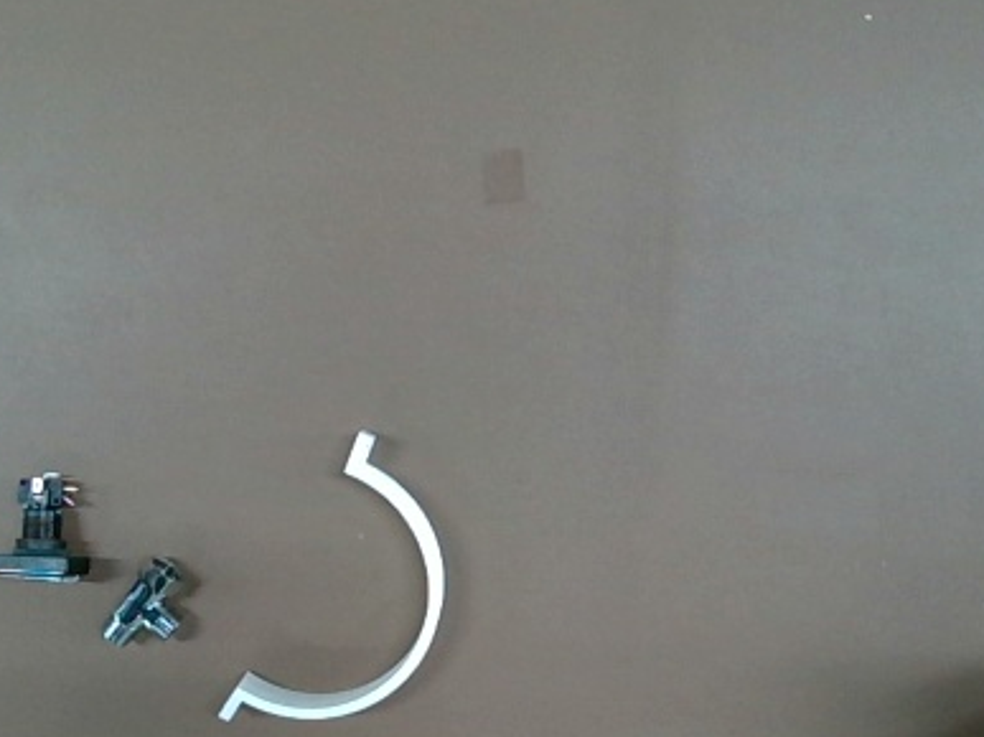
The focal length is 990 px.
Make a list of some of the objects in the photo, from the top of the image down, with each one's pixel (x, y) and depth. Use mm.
1. black metal fitting: [143, 608]; 606 mm
2. white curved plastic part: [258, 692]; 604 mm

